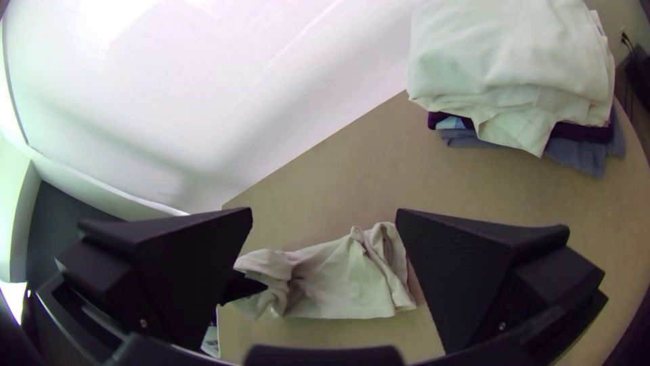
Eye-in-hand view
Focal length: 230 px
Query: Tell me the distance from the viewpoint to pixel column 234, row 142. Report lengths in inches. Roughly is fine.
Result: 26
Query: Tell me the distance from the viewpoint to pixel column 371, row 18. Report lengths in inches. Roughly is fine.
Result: 15
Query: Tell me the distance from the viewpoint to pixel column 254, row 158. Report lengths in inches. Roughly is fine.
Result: 29
